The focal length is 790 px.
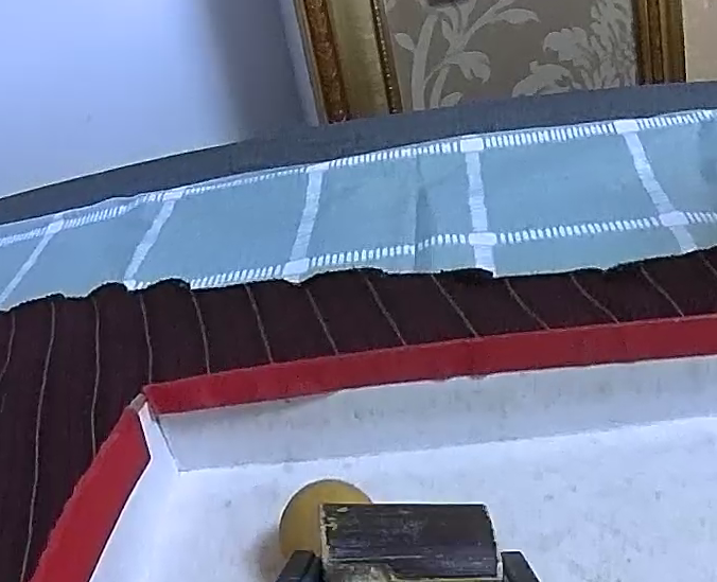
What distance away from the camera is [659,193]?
0.382 metres

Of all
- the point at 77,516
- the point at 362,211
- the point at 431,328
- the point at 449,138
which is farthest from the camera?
the point at 449,138

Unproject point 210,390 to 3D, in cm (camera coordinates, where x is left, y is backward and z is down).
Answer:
(4.5, -23.9, 3.0)

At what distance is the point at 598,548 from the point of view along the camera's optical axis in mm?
196

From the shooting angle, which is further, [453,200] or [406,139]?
[406,139]

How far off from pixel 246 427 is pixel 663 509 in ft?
0.417

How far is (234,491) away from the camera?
9.47 inches

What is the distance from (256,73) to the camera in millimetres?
827

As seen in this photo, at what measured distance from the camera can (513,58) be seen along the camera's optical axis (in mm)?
789

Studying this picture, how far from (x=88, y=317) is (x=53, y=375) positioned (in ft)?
0.149

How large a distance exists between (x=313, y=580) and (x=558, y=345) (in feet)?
0.394

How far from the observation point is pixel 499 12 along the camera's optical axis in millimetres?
763

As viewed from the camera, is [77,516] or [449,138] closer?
[77,516]

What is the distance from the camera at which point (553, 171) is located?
41.6cm

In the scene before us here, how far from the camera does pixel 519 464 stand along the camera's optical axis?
229 mm

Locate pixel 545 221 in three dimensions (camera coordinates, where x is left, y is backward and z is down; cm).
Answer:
(-9.0, -37.7, -3.5)

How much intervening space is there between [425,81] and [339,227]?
41.8cm

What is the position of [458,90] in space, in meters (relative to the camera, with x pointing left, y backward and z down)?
(-0.100, -0.792, -0.206)

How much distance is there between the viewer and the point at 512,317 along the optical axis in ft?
0.988

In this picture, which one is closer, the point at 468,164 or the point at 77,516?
the point at 77,516

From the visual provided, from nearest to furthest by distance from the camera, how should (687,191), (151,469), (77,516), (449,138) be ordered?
(77,516) < (151,469) < (687,191) < (449,138)

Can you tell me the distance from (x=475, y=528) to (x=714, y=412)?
5.03 inches

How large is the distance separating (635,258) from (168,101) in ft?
2.034
